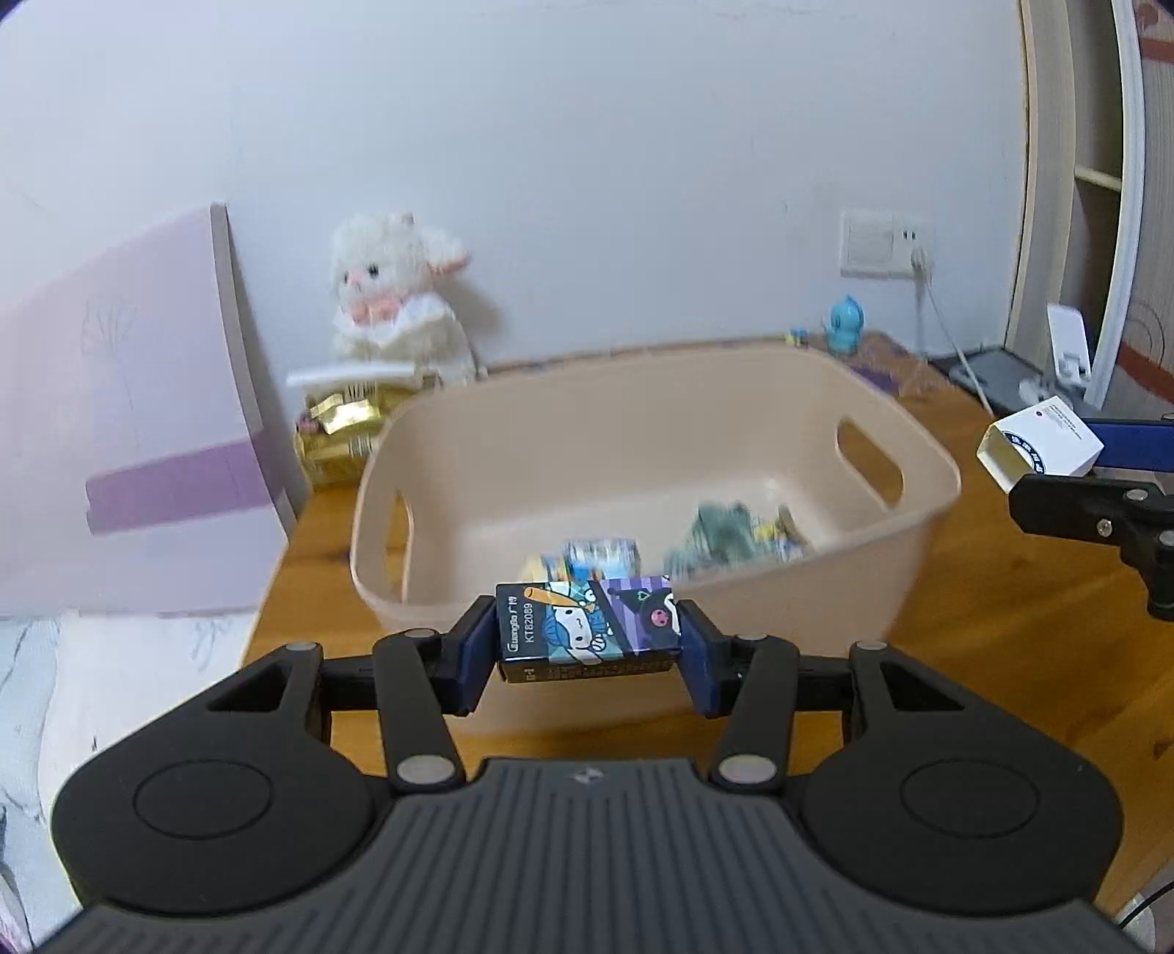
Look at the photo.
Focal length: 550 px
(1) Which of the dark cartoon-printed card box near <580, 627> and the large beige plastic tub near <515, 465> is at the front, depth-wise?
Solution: the dark cartoon-printed card box
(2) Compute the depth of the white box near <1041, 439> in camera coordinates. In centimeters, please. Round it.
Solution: 13cm
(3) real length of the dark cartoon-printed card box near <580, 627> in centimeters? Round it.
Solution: 5cm
